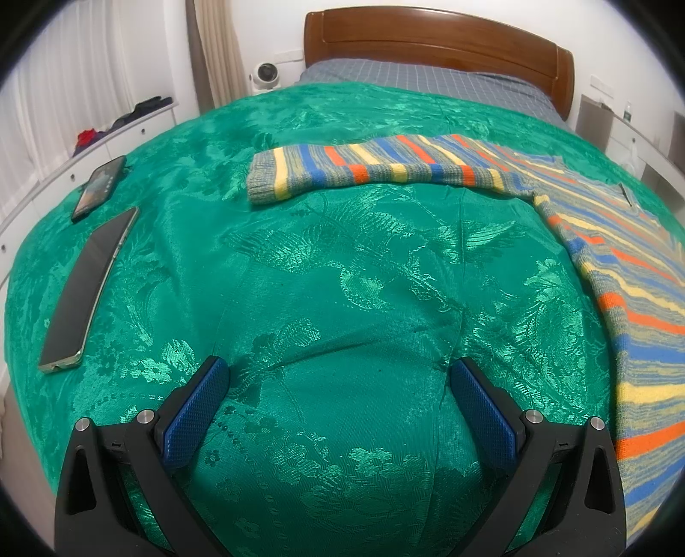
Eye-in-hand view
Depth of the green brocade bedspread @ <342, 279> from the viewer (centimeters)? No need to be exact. 12
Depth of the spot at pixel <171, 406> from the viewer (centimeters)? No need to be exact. 6
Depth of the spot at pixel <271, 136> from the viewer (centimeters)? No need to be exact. 28
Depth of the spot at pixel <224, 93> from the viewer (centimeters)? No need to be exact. 150
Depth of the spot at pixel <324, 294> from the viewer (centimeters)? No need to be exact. 11
